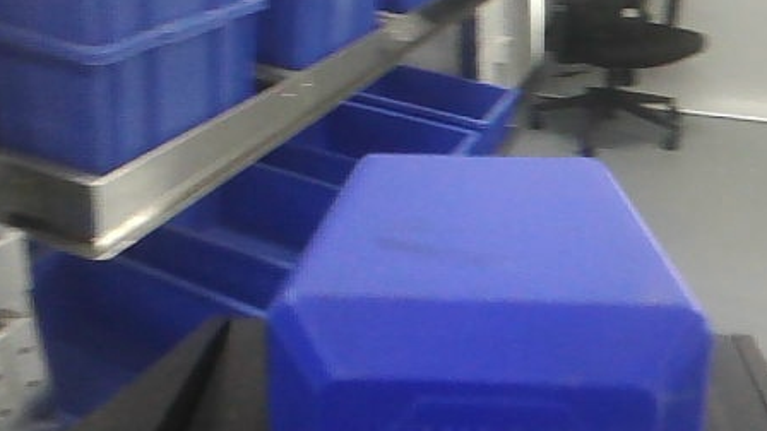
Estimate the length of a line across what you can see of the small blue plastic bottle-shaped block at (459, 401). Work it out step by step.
True size ≈ 4.3 cm
Edges: (269, 401), (706, 401)
Apparent size = 706 - 269 = 437 px
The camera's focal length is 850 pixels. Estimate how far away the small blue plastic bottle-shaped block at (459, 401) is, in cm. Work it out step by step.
Distance from the camera = focal length * true size / apparent size = 850 * 4.3 / 437 = 8.4 cm
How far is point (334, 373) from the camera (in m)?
0.076
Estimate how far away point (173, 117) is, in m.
1.012
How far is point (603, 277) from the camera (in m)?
0.087
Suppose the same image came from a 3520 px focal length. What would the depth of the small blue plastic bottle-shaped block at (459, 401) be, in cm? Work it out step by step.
Distance from the camera = focal length * true size / apparent size = 3520 * 4.3 / 437 = 34.6 cm
